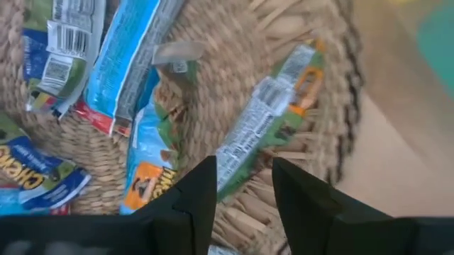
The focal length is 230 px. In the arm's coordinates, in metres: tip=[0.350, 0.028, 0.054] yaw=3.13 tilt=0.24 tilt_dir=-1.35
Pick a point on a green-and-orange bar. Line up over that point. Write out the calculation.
Green-and-orange bar: pixel (273, 112)
Going straight down, the gripper lands at: (246, 146)
Offset right in the image ≈ 0.018 m
Offset up in the image ≈ 0.021 m
Image right, in the arm's axes = (cos(yaw), sin(yaw)) = (cos(3.13), sin(3.13)) = (-1.000, 0.012)
Image up, in the arm's axes = (-sin(yaw), cos(yaw)) = (-0.012, -1.000)
Move = offset right · image right + offset up · image up = 0.018 · (-1.000, 0.012) + 0.021 · (-0.012, -1.000) = (-0.018, -0.021) m
New position = tip + move = (0.350, 0.028) + (-0.018, -0.021) = (0.332, 0.007) m
Distance to move = √((-0.018)² + (-0.021)²) = 0.028 m
Already lined up (within 0.02 m)? 0.028 ≥ 0.02, so no
